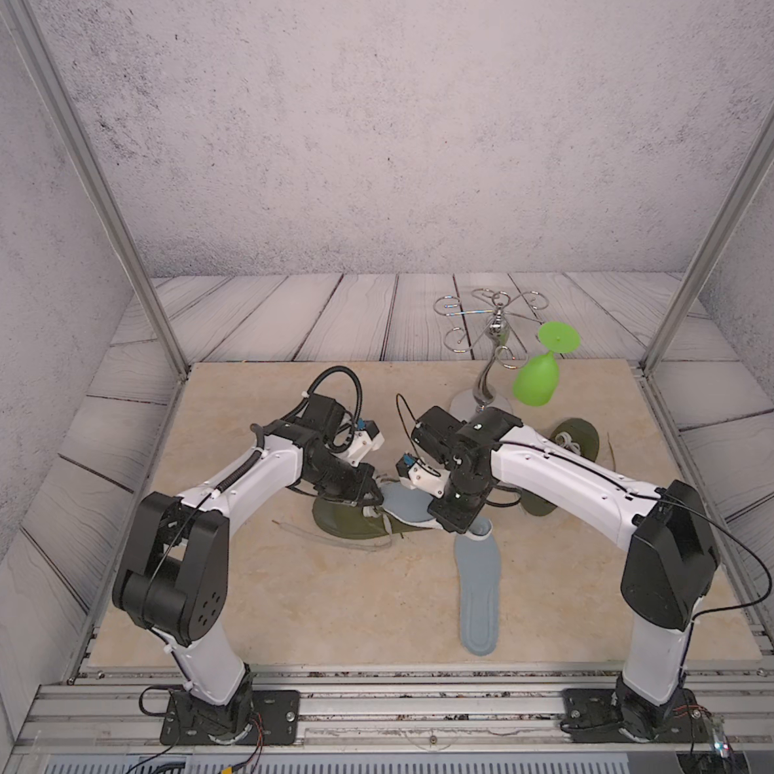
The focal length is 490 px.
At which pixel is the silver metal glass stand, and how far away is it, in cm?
(501, 311), 90.1 cm
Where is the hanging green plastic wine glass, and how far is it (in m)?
(534, 380), 0.968 m
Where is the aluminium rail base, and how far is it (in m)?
(486, 710), 0.757 m
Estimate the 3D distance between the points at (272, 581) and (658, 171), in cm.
103.1
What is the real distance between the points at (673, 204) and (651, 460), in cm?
52.1
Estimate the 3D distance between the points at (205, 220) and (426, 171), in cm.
44.3
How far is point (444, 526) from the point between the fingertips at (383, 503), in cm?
11.8
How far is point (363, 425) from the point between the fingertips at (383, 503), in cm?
14.4
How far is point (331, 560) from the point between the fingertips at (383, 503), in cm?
15.5
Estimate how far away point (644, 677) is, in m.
0.616
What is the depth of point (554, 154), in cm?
89.6
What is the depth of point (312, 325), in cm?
118.3
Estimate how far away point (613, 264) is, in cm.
106.5
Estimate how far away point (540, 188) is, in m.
0.940
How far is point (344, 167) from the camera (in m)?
0.910
